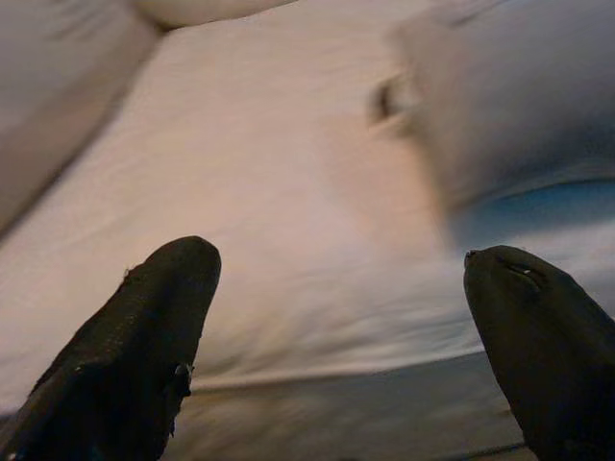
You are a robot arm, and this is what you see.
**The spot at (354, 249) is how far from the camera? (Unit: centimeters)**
36.5 cm.

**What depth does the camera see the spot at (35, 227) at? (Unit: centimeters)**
47.7 cm.

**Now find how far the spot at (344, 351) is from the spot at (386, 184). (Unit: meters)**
0.180 m.

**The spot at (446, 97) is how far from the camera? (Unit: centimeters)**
32.6 cm.

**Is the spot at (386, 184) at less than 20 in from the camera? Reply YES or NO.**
YES.

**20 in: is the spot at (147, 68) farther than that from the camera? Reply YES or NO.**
YES.

